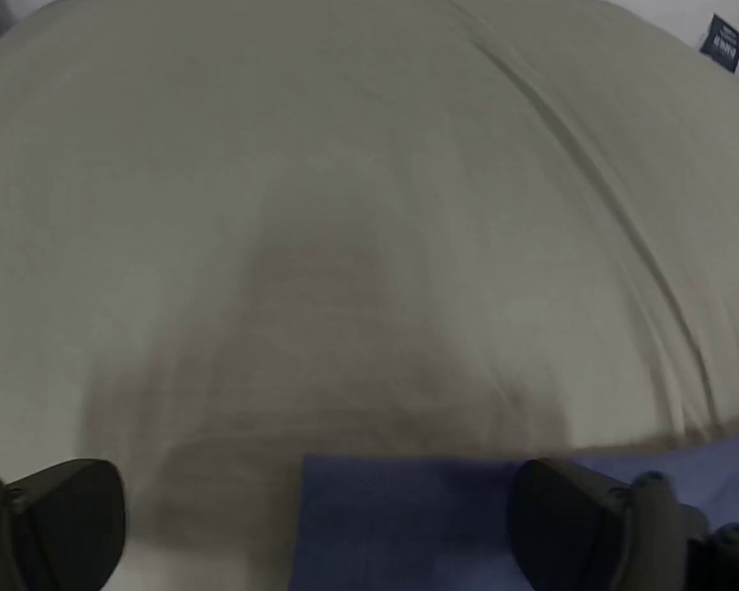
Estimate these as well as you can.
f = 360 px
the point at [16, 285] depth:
9.7 cm.
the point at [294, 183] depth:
12.3 cm.
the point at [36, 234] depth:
10.7 cm.
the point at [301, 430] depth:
9.0 cm.
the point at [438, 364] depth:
10.0 cm.
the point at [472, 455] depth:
9.1 cm.
